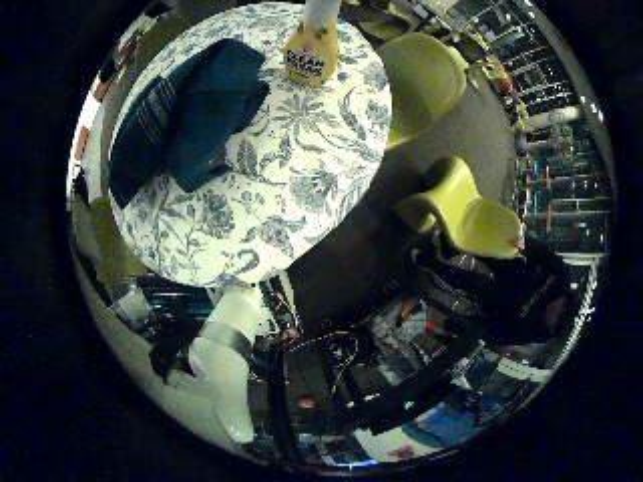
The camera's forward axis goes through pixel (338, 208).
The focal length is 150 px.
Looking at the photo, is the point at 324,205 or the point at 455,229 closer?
the point at 324,205

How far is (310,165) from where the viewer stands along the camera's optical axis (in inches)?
10.78

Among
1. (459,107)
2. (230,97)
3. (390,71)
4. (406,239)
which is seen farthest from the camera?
(459,107)

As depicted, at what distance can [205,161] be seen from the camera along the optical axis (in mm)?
142

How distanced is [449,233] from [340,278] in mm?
865

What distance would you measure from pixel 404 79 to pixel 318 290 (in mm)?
1454

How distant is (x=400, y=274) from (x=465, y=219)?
2.508 ft

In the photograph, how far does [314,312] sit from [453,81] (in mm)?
1698

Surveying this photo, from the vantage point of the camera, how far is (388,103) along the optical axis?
330 mm

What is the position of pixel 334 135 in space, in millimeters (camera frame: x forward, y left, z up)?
(288, 15, 130)

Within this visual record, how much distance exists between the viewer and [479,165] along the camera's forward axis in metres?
1.767

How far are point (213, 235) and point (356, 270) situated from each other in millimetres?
1150

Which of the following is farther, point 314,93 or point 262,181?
point 314,93

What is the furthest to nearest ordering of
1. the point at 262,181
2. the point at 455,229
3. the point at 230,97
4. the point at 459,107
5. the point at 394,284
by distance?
the point at 459,107, the point at 394,284, the point at 455,229, the point at 262,181, the point at 230,97

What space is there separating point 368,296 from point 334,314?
1.112ft

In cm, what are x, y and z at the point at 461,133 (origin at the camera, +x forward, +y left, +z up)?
(166.7, -167.3, 94.4)

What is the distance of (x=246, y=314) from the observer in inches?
9.68

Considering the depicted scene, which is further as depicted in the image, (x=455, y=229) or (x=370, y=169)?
(x=455, y=229)

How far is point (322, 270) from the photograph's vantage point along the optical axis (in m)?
1.105

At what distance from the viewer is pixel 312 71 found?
0.749 feet

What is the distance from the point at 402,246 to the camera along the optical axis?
131.7 centimetres

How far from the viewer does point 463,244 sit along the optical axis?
857 millimetres

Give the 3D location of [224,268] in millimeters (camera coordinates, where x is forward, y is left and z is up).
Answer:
(219, 217, -124)
